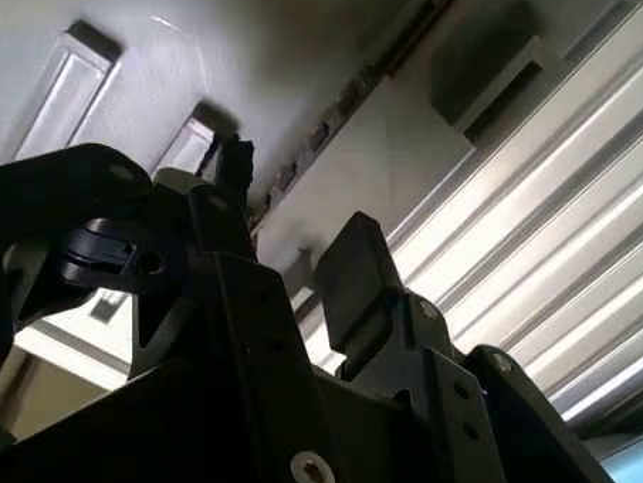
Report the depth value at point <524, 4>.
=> Looks like 18.3 cm.
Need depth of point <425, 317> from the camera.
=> Looks like 11.7 cm.
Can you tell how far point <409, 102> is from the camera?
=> Estimated at 19.6 cm.
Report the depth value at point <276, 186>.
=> It's about 20.3 cm away.
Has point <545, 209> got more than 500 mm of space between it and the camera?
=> No
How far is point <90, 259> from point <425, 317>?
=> 6.6 cm
